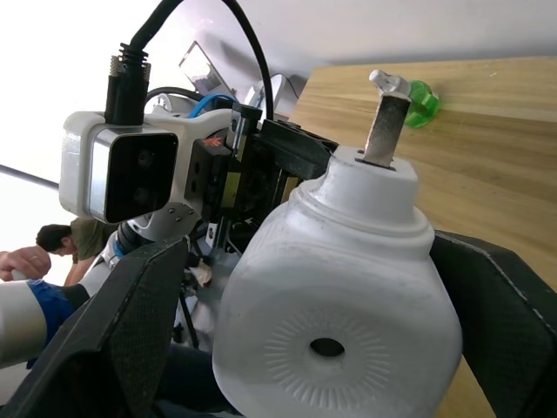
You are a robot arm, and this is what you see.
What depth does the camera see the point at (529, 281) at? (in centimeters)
6.6 centimeters
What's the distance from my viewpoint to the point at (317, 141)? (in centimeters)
13.5 centimeters
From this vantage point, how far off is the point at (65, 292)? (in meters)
0.289 meters
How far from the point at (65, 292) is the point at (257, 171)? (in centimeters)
22.8 centimeters
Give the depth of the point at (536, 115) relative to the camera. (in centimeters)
26.0 centimeters
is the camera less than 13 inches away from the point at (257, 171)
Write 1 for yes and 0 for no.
1
